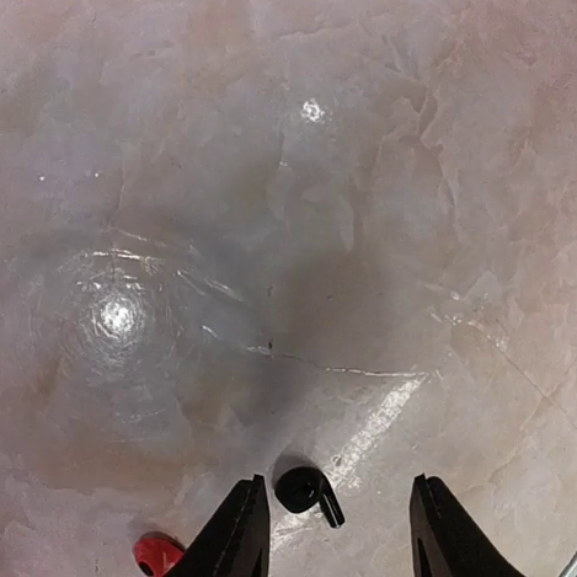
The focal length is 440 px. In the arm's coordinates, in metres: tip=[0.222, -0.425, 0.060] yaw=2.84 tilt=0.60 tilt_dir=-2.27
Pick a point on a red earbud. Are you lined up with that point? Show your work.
Red earbud: at (158, 553)
Where the gripper would land if lowered vertically: (298, 440)
Offset right in the image ≈ -0.052 m
Offset up in the image ≈ -0.037 m
Image right, in the arm's axes = (cos(yaw), sin(yaw)) = (cos(2.84), sin(2.84)) = (-0.955, 0.297)
Image up, in the arm's axes = (-sin(yaw), cos(yaw)) = (-0.297, -0.955)
Move = offset right × image right + offset up × image up = -0.052 × (-0.955, 0.297) + (-0.037) × (-0.297, -0.955) = (0.061, 0.020) m
Goal = tip + move = (0.222, -0.425) + (0.061, 0.020) = (0.283, -0.405) m
Length of the move = √(0.061² + 0.020²) = 0.064 m
Lined up (within 0.02 m)? 0.064 ≥ 0.02, so no
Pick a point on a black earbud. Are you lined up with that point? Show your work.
Black earbud: at (305, 492)
Where the gripper would land if lowered vertically: (298, 440)
Offset right in the image ≈ 0.001 m
Offset up in the image ≈ -0.017 m
Image right, in the arm's axes = (cos(yaw), sin(yaw)) = (cos(2.84), sin(2.84)) = (-0.955, 0.297)
Image up, in the arm's axes = (-sin(yaw), cos(yaw)) = (-0.297, -0.955)
Move = offset right × image right + offset up × image up = 0.001 × (-0.955, 0.297) + (-0.017) × (-0.297, -0.955) = (0.004, 0.017) m
Goal = tip + move = (0.222, -0.425) + (0.004, 0.017) = (0.226, -0.408) m
Length of the move = √(0.004² + 0.017²) = 0.017 m
Lined up (within 0.02 m)? 0.017 < 0.02, so yes
